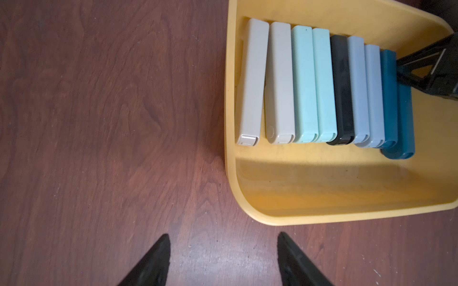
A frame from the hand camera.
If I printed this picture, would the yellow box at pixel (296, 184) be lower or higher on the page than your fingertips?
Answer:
In the picture, the yellow box at pixel (296, 184) appears higher than the fingertips.
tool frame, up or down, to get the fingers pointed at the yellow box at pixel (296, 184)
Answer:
It's down.
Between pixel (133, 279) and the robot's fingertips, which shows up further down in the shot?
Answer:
In the shot, pixel (133, 279) appears further down.
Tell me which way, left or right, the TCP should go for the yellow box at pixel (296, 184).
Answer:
Right, as far as I can tell.
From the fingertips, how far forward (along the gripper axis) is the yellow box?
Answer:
12.2 cm along the approach axis.
